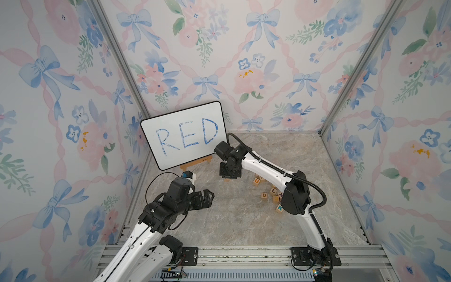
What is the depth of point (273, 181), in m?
0.585
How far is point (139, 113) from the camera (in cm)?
108.6
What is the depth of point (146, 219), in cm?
49.0
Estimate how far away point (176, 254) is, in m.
0.657
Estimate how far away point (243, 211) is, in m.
0.885
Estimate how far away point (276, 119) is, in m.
1.192
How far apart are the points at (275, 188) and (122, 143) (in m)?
0.830
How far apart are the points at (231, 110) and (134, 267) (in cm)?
92.5
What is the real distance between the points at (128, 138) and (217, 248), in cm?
73.5
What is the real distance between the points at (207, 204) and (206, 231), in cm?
25.6
